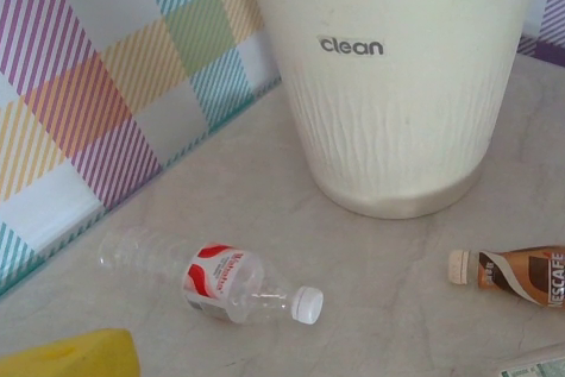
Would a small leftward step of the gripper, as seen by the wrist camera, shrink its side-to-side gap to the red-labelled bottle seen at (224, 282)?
yes
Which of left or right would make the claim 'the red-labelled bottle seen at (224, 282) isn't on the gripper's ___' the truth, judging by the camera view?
right
